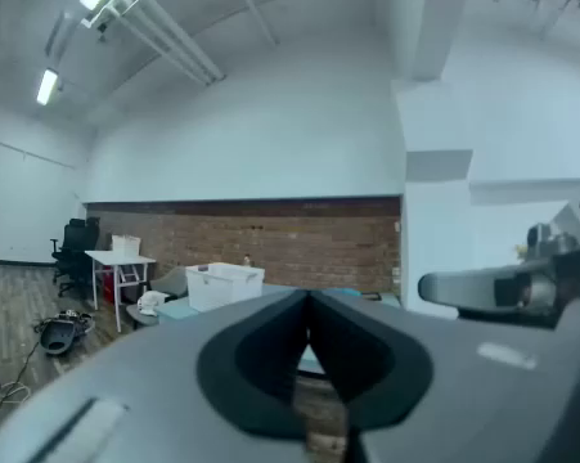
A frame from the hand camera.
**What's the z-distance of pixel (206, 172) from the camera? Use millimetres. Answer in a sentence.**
The distance between the lens and pixel (206, 172) is 1656 mm.

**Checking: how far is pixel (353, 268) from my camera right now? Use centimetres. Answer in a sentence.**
Pixel (353, 268) is at a depth of 134.9 cm.

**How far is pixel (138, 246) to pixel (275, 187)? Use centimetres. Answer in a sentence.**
The distance from pixel (138, 246) to pixel (275, 187) is 204.7 cm.

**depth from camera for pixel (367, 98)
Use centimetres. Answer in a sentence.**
The distance from the camera to pixel (367, 98) is 117.2 cm.

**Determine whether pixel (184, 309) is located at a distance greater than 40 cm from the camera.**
Yes

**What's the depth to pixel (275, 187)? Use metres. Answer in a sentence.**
Pixel (275, 187) is at a depth of 1.410 m.

